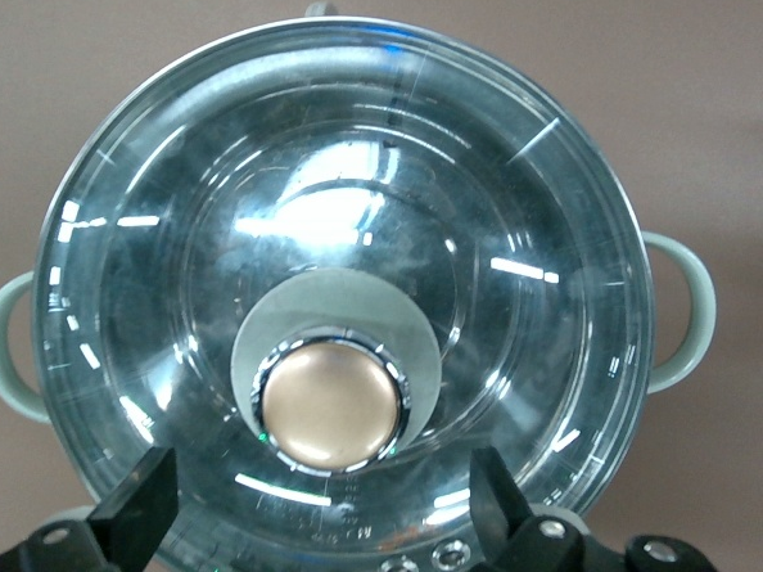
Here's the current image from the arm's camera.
Input: Work out how far left or right the pot lid at <352, 277> is from the claw.
Output: 0.9 cm to the right.
Input: Homework: in the wrist camera image, how far above or below the gripper axis is the pot lid at <352, 277>?
[1] 6.0 cm up
[2] 6.0 cm down
Output: 1
